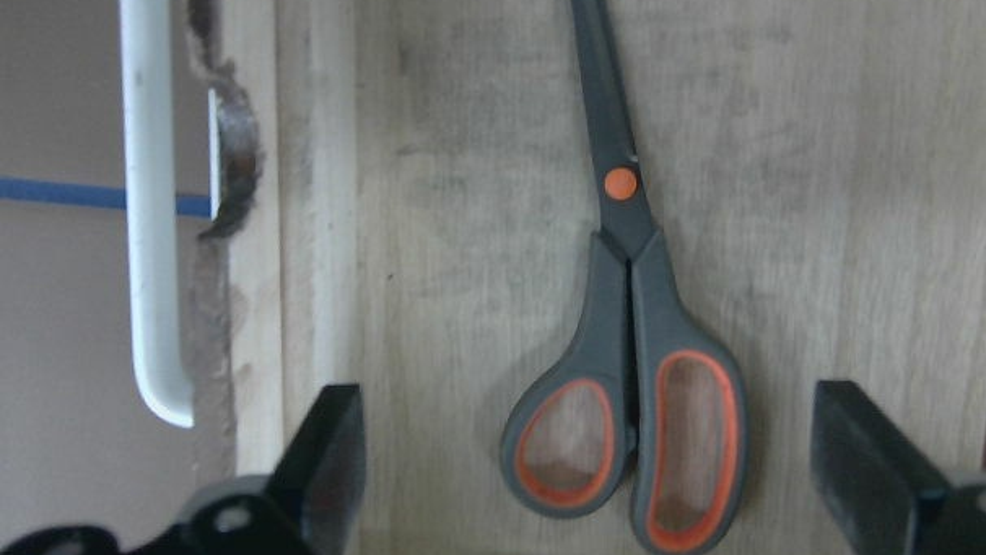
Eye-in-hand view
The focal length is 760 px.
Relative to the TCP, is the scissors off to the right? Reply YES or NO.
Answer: YES
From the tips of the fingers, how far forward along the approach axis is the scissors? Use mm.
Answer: 72 millimetres
